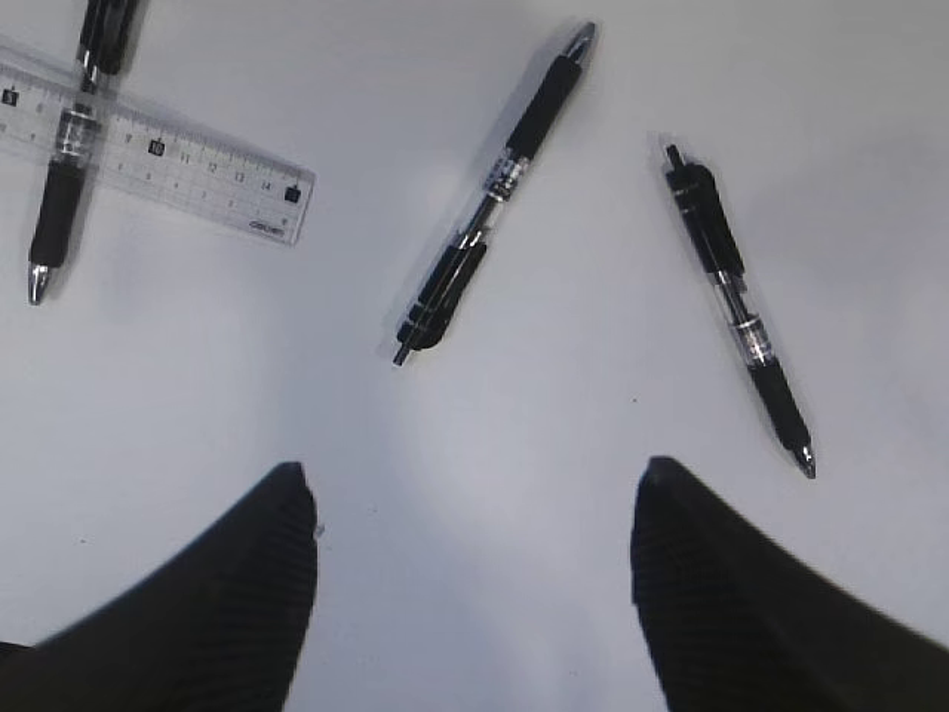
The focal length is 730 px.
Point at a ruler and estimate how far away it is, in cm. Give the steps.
Pixel: (172, 162)
Edges: (125, 191), (161, 110)
Size in pixels = sqrt((161 - 125)^2 + (191 - 110)^2) = 89 px
Physical size: about 3.3 cm
Distance = focal length * physical size / size in pixels = 730 * 3.3 / 89 = 27.1 cm
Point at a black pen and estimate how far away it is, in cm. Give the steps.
Pixel: (690, 178)
Edges: (678, 150), (813, 478)
Size in pixels = sqrt((813 - 678)^2 + (478 - 150)^2) = 355 px
Physical size: about 14.5 cm
Distance = focal length * physical size / size in pixels = 730 * 14.5 / 355 = 29.8 cm
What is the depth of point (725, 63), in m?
0.279
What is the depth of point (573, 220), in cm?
28.7
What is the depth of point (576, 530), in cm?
30.7
